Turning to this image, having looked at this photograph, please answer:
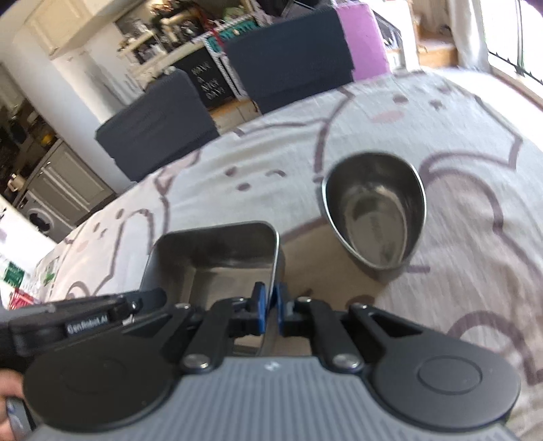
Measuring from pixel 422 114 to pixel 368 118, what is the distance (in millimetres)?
80

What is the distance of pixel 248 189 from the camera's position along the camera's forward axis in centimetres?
32.0

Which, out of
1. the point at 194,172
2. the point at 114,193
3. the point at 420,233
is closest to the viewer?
the point at 420,233

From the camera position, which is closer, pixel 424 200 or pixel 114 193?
pixel 424 200

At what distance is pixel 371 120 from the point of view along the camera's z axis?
0.305 meters

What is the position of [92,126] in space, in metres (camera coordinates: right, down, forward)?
(-1.476, -0.864, 1.565)

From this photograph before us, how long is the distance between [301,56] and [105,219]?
0.731 m

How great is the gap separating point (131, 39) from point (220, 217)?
1.947 meters

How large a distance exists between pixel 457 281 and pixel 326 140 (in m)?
0.236

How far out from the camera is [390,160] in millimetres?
204

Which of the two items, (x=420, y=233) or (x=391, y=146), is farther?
(x=391, y=146)

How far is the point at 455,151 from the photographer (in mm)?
226

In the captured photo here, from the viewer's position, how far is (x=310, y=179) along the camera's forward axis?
0.944 feet

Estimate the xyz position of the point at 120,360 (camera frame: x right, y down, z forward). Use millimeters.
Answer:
(-40, 34, 51)

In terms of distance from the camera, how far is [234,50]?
25.29 inches

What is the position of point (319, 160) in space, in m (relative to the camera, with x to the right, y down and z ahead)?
(0.059, -0.087, 0.300)

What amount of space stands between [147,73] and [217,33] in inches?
24.49

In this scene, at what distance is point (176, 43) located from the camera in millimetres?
1356

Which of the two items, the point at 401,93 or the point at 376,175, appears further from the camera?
the point at 401,93

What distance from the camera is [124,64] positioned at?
163.9cm

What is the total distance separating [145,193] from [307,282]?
35.2 centimetres

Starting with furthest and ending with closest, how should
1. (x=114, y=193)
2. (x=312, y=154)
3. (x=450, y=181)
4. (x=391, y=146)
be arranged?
(x=114, y=193) → (x=312, y=154) → (x=391, y=146) → (x=450, y=181)

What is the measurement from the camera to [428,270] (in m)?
0.180
